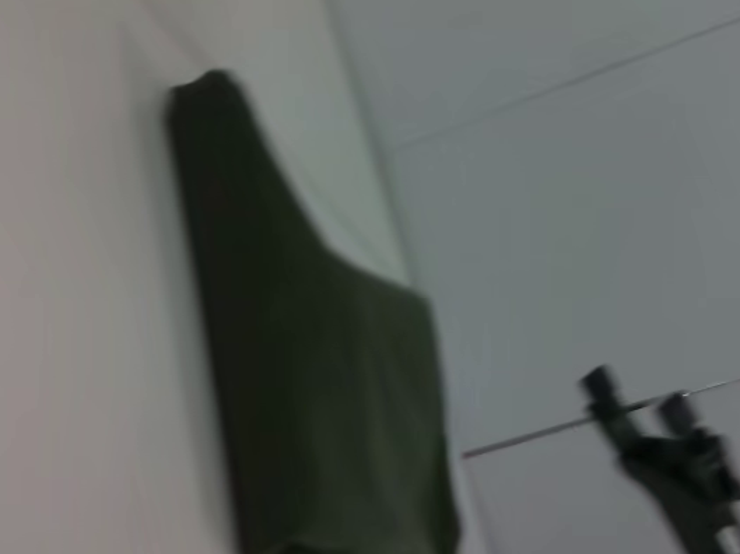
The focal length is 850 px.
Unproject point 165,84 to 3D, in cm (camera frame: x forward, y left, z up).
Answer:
(47.8, 11.3, 10.7)

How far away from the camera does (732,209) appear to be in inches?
35.09

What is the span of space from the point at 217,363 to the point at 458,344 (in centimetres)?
56.4

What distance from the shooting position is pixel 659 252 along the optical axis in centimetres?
89.7

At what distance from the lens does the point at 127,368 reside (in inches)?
12.45

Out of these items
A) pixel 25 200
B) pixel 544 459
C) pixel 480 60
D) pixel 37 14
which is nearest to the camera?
pixel 25 200

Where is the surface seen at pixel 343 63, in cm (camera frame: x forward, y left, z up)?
(108.6, 3.4, 27.1)

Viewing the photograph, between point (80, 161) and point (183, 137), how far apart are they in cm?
10.5

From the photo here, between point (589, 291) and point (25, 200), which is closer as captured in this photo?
point (25, 200)

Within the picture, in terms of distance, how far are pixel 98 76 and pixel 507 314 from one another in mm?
612

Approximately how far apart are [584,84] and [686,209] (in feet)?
0.624

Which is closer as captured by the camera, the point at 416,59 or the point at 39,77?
the point at 39,77

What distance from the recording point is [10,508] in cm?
22.9

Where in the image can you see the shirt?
(316, 388)

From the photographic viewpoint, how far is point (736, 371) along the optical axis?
0.840 meters

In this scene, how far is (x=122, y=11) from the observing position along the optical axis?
45.6 centimetres

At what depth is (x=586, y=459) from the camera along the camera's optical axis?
0.854m

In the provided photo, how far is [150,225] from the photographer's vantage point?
38.6 centimetres
